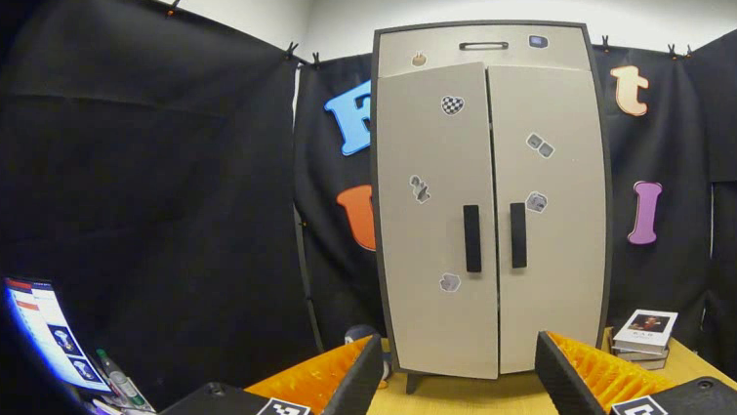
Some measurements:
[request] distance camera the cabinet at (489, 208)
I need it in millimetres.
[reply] 503 millimetres
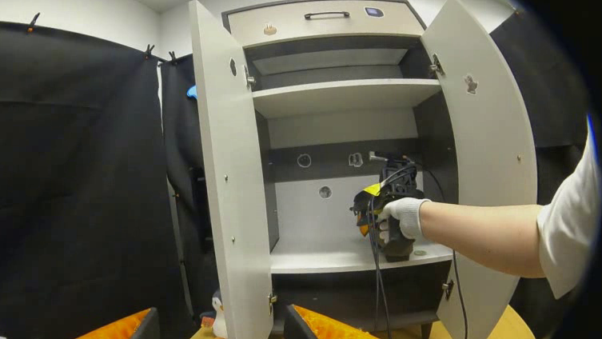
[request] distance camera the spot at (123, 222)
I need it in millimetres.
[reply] 784 millimetres
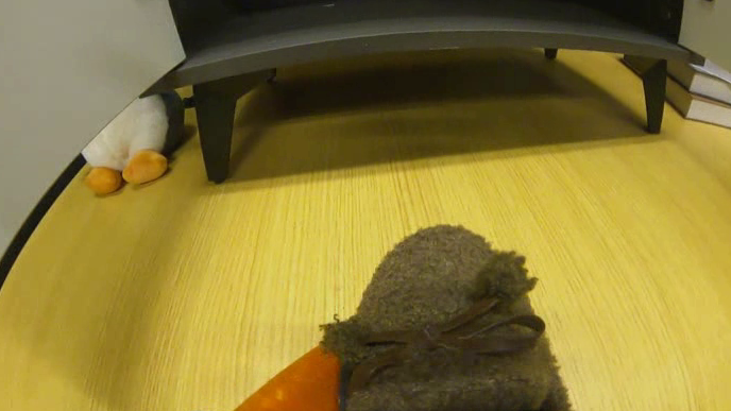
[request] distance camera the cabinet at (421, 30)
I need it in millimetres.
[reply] 179 millimetres
